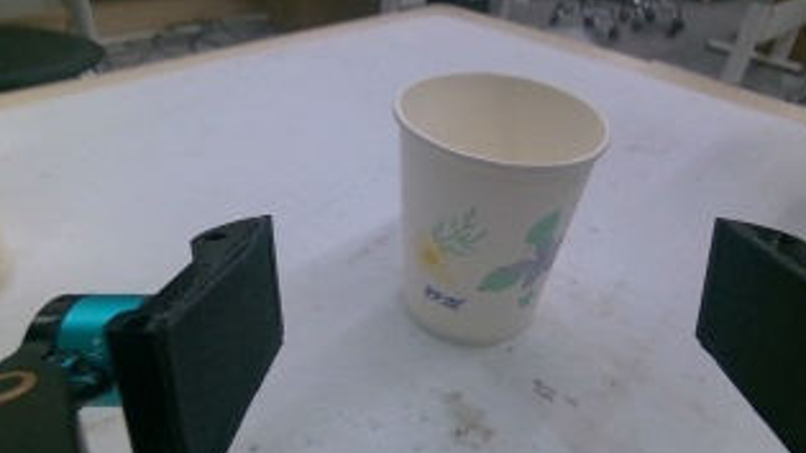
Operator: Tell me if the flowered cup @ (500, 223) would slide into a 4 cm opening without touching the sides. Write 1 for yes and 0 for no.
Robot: 0
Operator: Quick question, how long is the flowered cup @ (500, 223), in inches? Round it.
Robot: 4 in
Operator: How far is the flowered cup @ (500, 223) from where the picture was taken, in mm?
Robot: 168 mm
